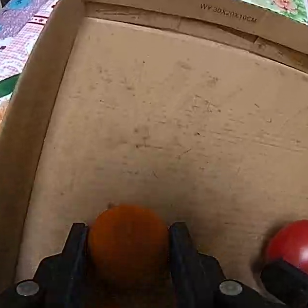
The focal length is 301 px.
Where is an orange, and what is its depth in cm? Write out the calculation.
Location: (128, 242)
Edge pixels: (88, 246), (167, 246)
Size in pixels = 167 - 88 = 79 px
Physical size ~ 2.9 cm
Distance from the camera = focal length * physical size / size in pixels = 301 * 2.9 / 79 = 11.0 cm
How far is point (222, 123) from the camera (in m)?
0.168
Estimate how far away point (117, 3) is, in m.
0.182
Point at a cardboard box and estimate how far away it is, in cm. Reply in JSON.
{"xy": [191, 107], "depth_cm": 17.0}
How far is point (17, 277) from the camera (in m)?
0.118
